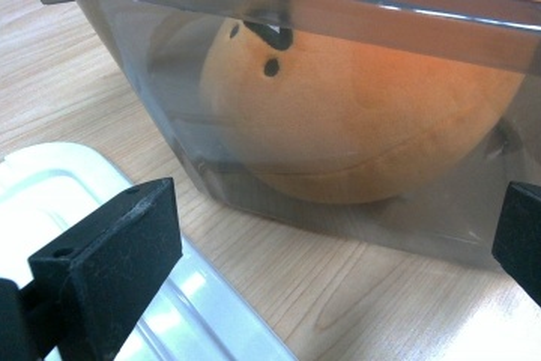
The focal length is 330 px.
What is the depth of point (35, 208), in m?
0.174
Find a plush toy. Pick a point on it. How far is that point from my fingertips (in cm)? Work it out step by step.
Where the fingertips would meet: at (334, 202), depth ≈ 11.4 cm
Plush toy: at (349, 118), depth ≈ 8.7 cm
Forward = object depth - fingertip depth = 8.7 - 11.4 = -2.7 cm
Right of the fingertips ≈ 0.2 cm
Down from the fingertips ≈ -2.4 cm
Total distance = √(forward² + right² + down²) = √((-2.7)² + 0.2² + (-2.4)²) = 3.6 cm
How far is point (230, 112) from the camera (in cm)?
9.8
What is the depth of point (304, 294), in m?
0.154
